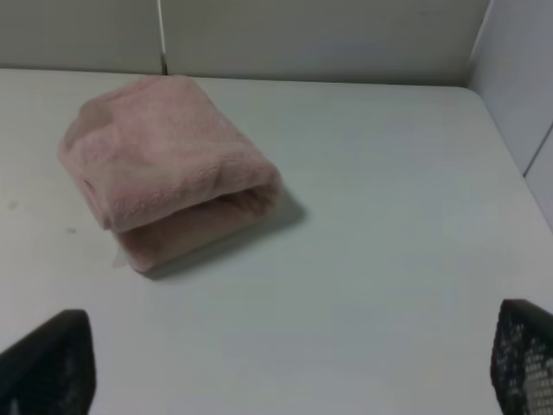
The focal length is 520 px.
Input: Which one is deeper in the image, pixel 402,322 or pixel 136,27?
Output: Pixel 136,27
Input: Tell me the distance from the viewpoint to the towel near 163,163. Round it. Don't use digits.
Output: Forty-five centimetres
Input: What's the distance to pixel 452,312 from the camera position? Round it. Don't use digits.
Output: Forty-five centimetres
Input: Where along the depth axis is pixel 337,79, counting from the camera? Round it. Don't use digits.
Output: Seventy-four centimetres
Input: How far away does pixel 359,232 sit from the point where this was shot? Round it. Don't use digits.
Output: Fifty-one centimetres
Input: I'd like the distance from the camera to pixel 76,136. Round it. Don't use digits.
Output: Fifty centimetres
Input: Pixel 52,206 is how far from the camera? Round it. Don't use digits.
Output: Fifty-one centimetres
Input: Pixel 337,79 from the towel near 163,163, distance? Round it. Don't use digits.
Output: Thirty-six centimetres
